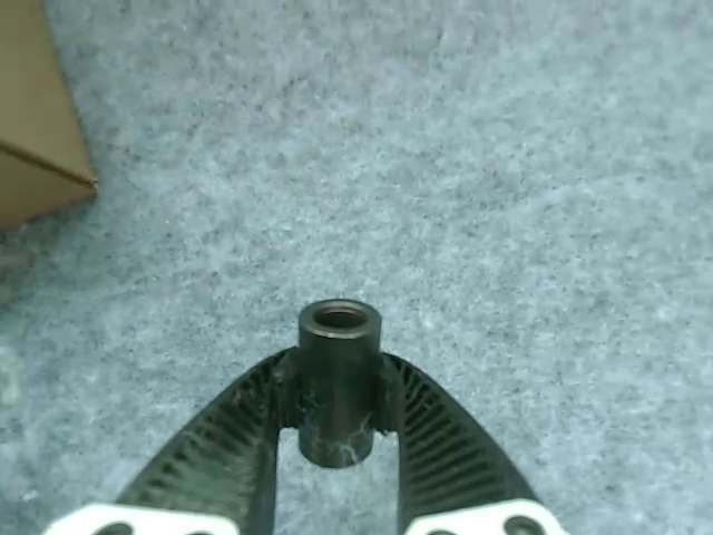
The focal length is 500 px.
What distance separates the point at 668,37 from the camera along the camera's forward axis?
16.4cm

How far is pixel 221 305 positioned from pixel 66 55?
11.1 cm

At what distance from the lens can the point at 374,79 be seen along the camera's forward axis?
0.172m

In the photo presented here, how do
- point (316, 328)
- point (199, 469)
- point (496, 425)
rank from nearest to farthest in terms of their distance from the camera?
point (199, 469) < point (316, 328) < point (496, 425)

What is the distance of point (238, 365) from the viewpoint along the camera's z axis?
16.6cm

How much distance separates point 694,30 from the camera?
0.164 meters

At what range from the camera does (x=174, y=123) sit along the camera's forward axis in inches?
7.00

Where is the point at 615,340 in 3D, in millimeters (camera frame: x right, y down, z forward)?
(76, 22, 156)

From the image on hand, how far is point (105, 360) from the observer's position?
0.171 metres

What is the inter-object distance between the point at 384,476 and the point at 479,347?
0.050m

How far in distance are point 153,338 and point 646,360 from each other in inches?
6.26

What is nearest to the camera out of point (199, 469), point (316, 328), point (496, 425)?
point (199, 469)

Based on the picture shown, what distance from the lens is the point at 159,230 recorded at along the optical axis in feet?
0.572

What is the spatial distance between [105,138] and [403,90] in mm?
107

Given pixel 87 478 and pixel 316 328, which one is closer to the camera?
pixel 316 328

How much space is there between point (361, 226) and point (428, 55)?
63mm

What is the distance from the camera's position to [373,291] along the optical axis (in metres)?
0.165

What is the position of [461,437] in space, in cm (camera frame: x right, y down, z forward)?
(1.7, 3.2, 9.5)

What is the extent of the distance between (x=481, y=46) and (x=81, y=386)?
0.177 m

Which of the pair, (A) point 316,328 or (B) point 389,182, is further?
(B) point 389,182

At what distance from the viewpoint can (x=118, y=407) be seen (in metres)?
0.169

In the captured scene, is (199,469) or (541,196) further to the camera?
(541,196)

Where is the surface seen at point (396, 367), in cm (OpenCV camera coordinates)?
(0.6, 2.4, 12.0)
